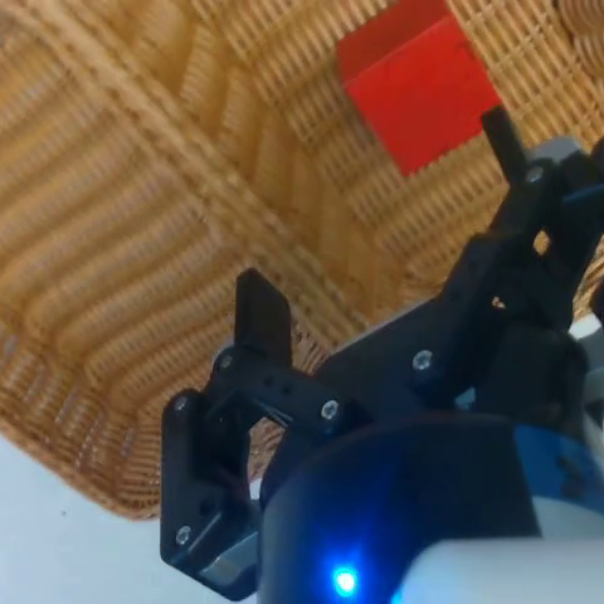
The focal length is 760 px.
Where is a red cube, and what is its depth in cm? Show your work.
Position in the image: (415, 81)
Edges: (363, 112), (471, 48)
Size in the image = sqrt((471 - 363)^2 + (112 - 48)^2) = 126 px
Physical size: about 4.9 cm
Distance from the camera = focal length * physical size / size in the image = 760 * 4.9 / 126 = 29.6 cm
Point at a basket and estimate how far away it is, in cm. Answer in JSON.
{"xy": [88, 160], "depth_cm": 39.1}
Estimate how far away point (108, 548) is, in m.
0.60
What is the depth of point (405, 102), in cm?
32.1
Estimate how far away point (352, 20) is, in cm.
34.7
